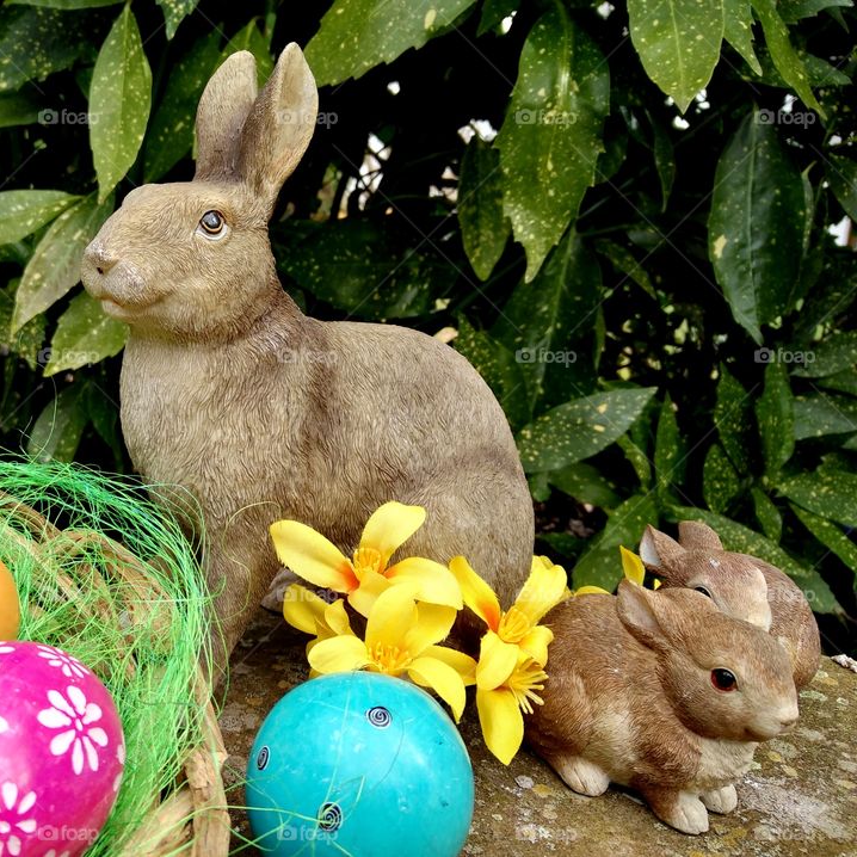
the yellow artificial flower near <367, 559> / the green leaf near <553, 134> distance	19.9cm
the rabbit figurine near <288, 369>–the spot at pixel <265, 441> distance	2.8cm
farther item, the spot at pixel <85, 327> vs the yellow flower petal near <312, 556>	the spot at pixel <85, 327>
